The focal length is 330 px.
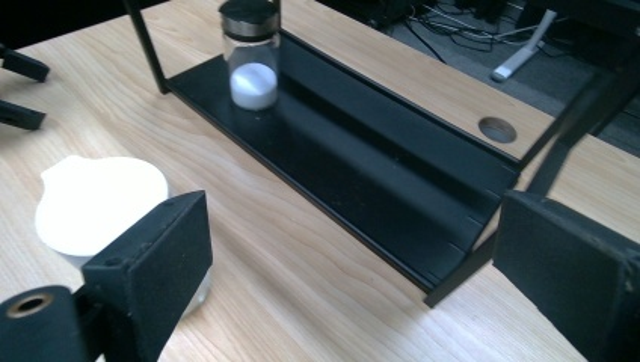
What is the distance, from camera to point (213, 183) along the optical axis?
1.097 feet

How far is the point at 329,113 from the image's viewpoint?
39.5 centimetres

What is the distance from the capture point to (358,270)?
29.0cm

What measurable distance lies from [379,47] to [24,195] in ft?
1.598

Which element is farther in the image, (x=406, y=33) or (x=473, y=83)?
(x=406, y=33)

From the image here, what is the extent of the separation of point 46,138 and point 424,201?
16.05 inches

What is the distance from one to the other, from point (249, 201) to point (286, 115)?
0.119m

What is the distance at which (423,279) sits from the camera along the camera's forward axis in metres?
0.270

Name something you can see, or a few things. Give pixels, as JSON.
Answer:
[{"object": "glass jar", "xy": [251, 58]}]

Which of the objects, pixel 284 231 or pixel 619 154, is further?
pixel 619 154

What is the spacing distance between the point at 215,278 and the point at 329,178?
142 millimetres

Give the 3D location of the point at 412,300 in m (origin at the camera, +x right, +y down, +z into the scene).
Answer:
(0.079, 0.102, 0.278)

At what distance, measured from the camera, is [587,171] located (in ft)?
1.277

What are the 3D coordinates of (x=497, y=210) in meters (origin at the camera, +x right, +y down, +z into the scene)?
(0.180, 0.030, 0.330)

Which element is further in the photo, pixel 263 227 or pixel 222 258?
pixel 263 227

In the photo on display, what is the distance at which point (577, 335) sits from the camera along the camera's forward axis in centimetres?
6.5

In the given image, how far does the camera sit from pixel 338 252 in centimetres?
29.9

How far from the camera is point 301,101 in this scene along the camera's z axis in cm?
40.3
